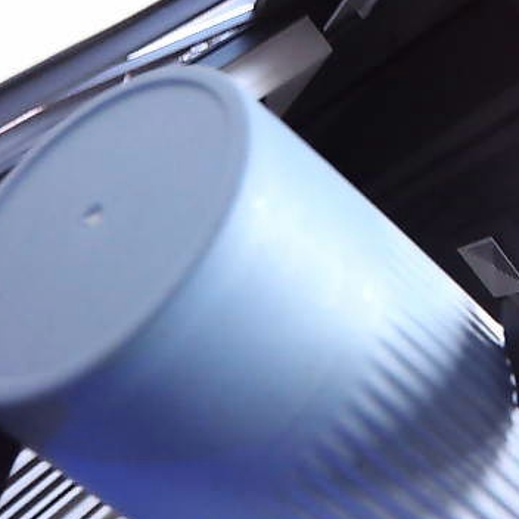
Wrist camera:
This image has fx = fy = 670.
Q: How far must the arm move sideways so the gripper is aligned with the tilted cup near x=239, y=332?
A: 0.2 inches left
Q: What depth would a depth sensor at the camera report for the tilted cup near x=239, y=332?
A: 3.3 inches
